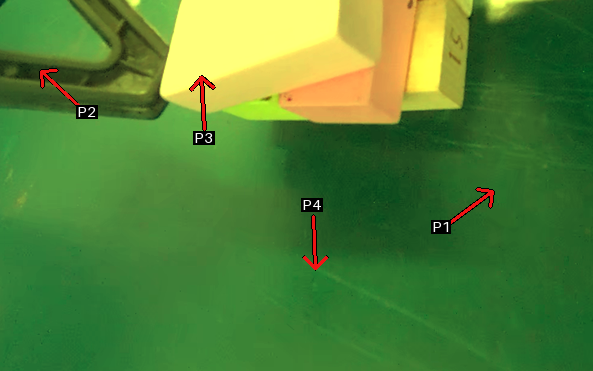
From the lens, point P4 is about 0.13 metres away.
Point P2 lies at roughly 0.12 metres from the camera.
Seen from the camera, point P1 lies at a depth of 0.09 metres.
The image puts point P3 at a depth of 0.10 metres.
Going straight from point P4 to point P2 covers 0.09 metres.
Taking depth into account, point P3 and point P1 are 0.07 metres apart.
